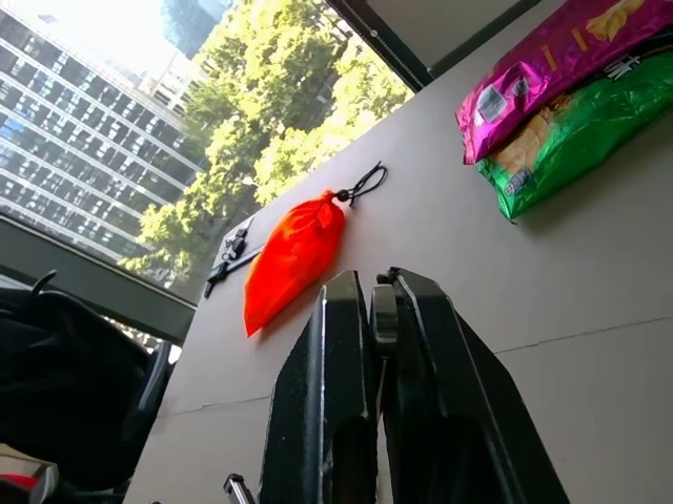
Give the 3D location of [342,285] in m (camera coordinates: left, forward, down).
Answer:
(-0.002, 0.085, 0.005)

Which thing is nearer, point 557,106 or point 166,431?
point 557,106

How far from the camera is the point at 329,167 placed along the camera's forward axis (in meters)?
0.646

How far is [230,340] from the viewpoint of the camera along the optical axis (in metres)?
0.609

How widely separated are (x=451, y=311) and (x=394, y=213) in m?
0.380

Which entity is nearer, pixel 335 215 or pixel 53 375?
pixel 335 215

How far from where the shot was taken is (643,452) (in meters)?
0.190

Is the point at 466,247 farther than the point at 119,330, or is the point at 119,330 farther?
the point at 119,330

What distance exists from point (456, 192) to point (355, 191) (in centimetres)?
17.5

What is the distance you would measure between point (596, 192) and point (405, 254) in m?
0.167

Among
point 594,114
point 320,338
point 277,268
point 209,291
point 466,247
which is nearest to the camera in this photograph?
point 320,338

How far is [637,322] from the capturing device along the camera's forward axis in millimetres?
218

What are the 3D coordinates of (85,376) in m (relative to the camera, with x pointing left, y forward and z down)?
(0.512, 0.877, 0.243)

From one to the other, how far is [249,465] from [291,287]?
19.4 centimetres

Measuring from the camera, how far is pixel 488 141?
1.066 ft

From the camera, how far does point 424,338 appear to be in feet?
0.223

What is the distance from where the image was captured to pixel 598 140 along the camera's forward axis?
10.53 inches

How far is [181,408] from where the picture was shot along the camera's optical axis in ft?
2.069

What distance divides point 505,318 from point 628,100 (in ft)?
0.511

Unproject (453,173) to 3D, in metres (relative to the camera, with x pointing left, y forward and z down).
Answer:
(-0.117, 0.398, -0.082)

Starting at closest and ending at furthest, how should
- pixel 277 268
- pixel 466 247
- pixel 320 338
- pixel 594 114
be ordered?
pixel 320 338
pixel 594 114
pixel 466 247
pixel 277 268

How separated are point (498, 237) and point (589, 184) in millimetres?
69

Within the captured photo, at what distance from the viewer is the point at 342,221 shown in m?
0.516
